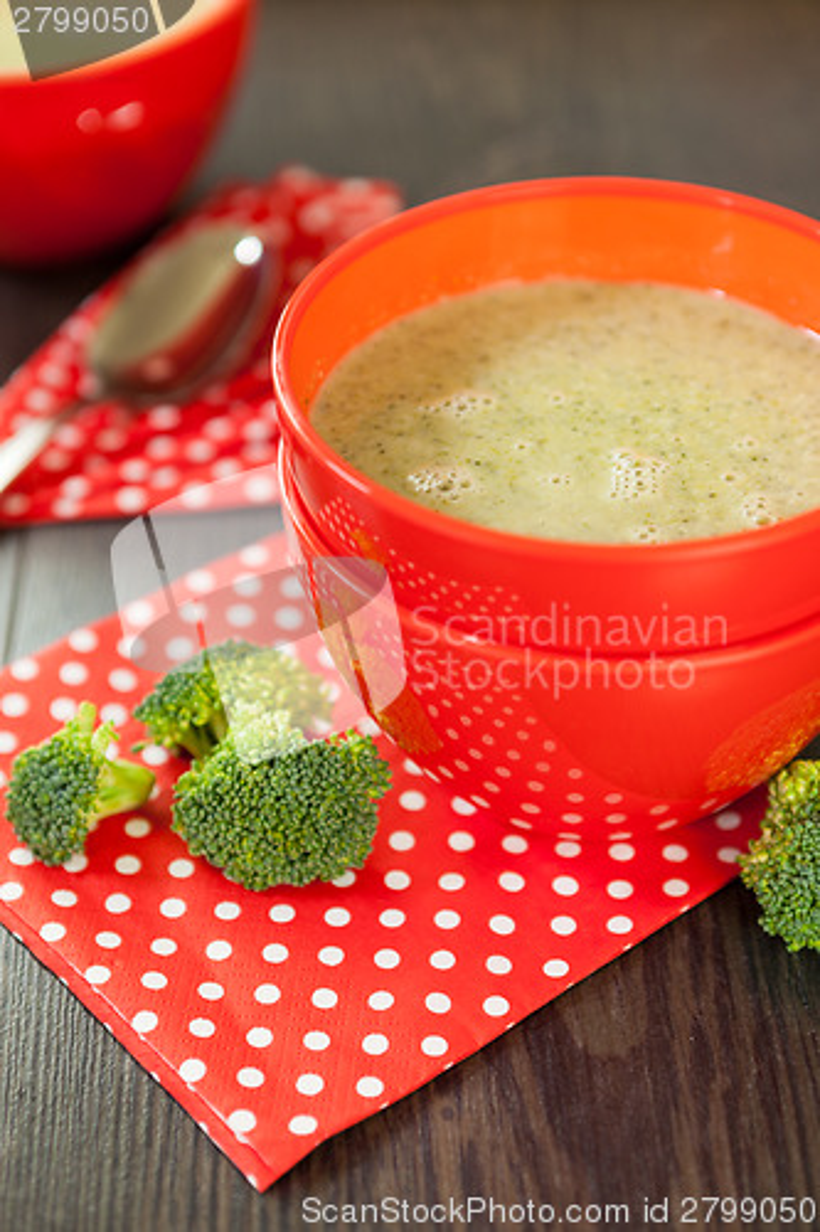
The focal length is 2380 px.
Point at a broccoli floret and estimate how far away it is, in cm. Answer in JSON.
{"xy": [281, 804], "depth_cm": 52.9}
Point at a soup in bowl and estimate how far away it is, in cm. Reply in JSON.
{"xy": [565, 604], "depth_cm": 48.0}
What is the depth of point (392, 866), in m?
0.54
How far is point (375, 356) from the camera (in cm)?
57.5
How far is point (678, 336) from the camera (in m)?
0.58
